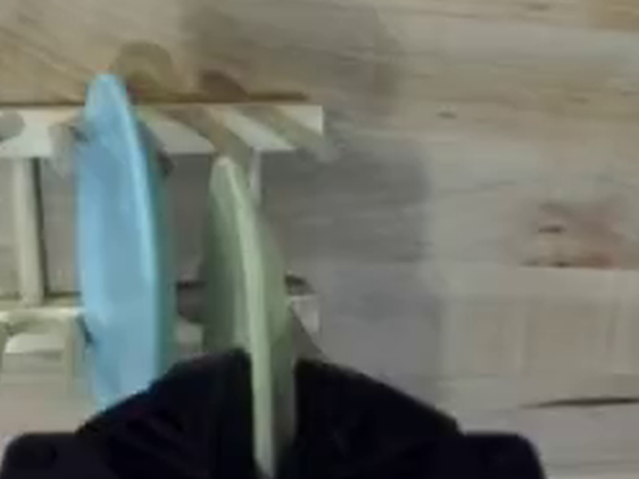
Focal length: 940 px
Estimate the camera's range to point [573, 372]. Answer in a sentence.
It's 15.4 in away.
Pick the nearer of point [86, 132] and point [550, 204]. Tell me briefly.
Should be point [86, 132].
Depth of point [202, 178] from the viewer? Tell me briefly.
Looks like 13.1 in.
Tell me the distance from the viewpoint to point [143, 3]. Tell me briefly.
Approximately 12.5 in.
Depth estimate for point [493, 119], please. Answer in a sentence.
I'd estimate 14.1 in.
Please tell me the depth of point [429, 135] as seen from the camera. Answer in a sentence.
It's about 13.9 in away.
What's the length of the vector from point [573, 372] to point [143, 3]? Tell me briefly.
Approximately 8.8 in.
